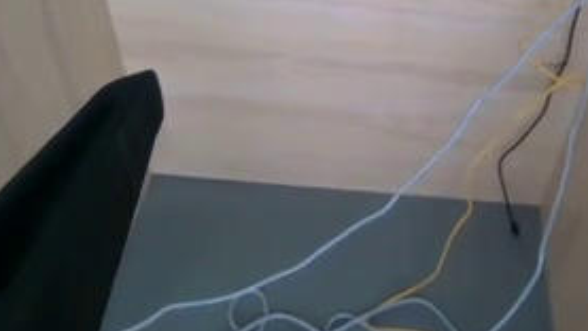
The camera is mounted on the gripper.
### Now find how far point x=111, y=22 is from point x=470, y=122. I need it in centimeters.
Point x=470, y=122 and point x=111, y=22 are 58.5 centimeters apart.

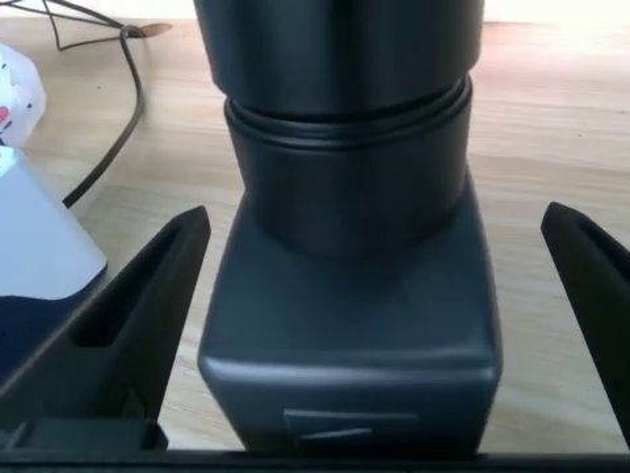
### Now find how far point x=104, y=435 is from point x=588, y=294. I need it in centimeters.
Point x=588, y=294 and point x=104, y=435 are 9.9 centimeters apart.

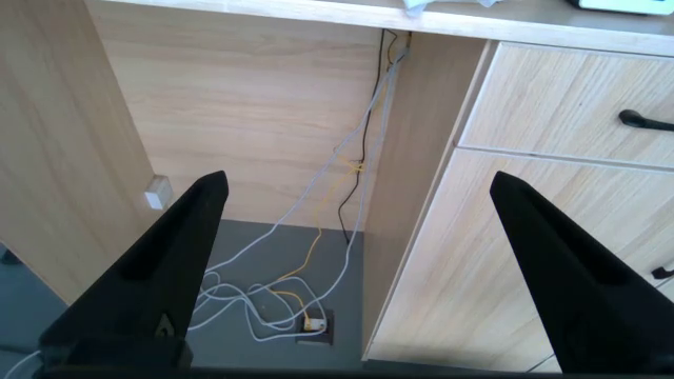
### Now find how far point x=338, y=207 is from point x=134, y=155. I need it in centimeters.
Point x=134, y=155 and point x=338, y=207 are 65.9 centimeters apart.

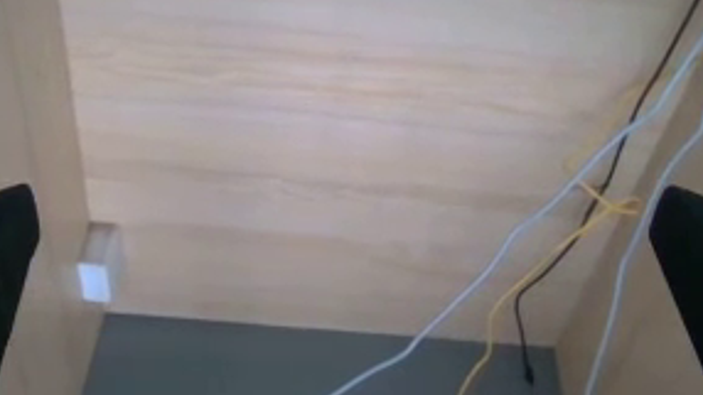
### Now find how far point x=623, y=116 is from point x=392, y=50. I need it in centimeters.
Point x=392, y=50 and point x=623, y=116 are 30.3 centimeters apart.

